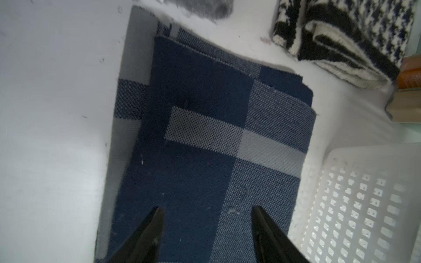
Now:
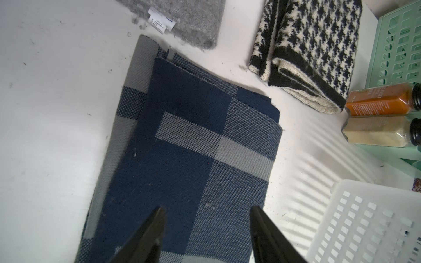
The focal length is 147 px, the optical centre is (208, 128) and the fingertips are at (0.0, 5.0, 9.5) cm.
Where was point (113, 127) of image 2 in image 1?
[112, 131]
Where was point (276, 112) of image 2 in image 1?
[308, 93]
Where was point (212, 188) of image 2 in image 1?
[235, 191]
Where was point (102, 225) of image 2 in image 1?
[113, 245]
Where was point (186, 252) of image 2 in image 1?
[210, 262]
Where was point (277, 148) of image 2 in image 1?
[311, 137]
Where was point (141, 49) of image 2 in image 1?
[136, 26]
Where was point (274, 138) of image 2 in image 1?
[307, 126]
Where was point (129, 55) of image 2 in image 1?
[121, 37]
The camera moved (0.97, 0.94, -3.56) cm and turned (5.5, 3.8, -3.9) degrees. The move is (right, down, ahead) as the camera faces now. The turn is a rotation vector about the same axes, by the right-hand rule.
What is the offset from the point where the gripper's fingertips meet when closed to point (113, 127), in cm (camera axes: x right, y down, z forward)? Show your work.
Match in image 1: (112, 131)
Lens distortion: small
With the camera's turn undone = (112, 131) rotated by (-5.5, -3.8, 3.9) degrees = (96, 138)
Shift in x = 96 − 113 = -17 px
Pixels from centre = 96 − 208 = -112 px
Depth = (focal length × move right − pixels from centre × move ahead) / shift = (147 × 0.97 − (-112) × (-3.56)) / (-17) = (142.59 − 398.72) / (-17) = -256.13 / (-17) = 15.1 cm
Right of the camera = (x − centre x) × depth / focal length = (113 − 208) × 15.1 / 147 = -9.8 cm
Down from the camera = (y − centre y) × depth / focal length = (127 − 128) × 15.1 / 147 = -0.1 cm
Offset = (right, down, depth) − fingertips = (-9.8, -0.1, 15.1) − (0.0, 5.0, 9.5) = (-9.8, -5.1, 5.6) cm
Is that point where the fingertips would close? no
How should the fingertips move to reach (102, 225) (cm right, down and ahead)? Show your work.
Match in image 1: (113, 245)
Lens distortion: small
With the camera's turn undone = (113, 245) rotated by (-5.5, -3.8, 3.9) degrees = (80, 269)
Shift in y = 269 − 225 = 44 px
Pixels from centre = 269 − 128 = 141 px
Depth = (focal length × move down − pixels from centre × move ahead) / shift = (147 × 0.94 − 141 × (-3.56)) / 44 = (138.18 − (-501.96)) / 44 = 640.14 / 44 = 14.5 cm
Right of the camera ≈ -10.5 cm
Down from the camera ≈ 9.0 cm
Offset = (right, down, depth) − fingertips = (-10.5, 9.0, 14.5) − (0.0, 5.0, 9.5) = (-10.5, 4.0, 5.0) cm
Is that point where the fingertips would close? no
